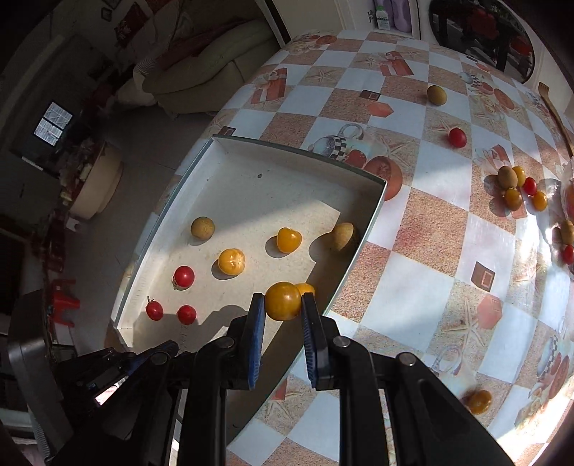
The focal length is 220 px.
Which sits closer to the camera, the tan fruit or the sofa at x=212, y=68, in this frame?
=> tan fruit
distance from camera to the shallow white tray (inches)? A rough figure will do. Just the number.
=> 8
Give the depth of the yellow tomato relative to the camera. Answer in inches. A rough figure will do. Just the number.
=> 4
